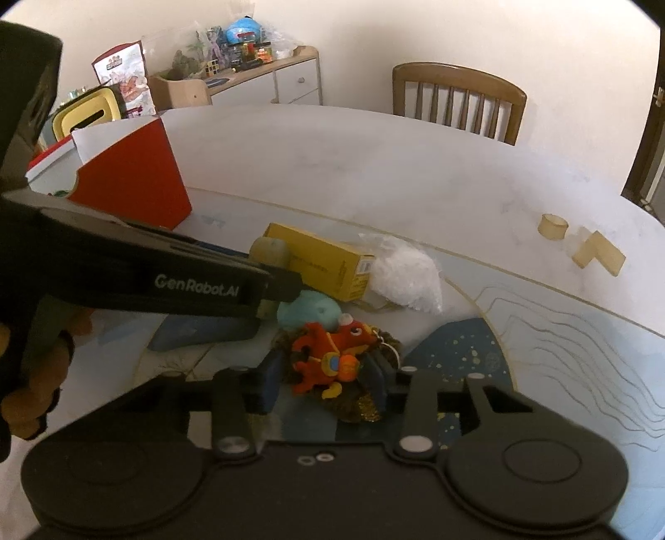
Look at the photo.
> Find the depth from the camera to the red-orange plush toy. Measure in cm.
roughly 14.0 cm
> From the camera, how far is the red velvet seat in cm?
not in frame
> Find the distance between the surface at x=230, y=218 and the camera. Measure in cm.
roughly 28.0 cm
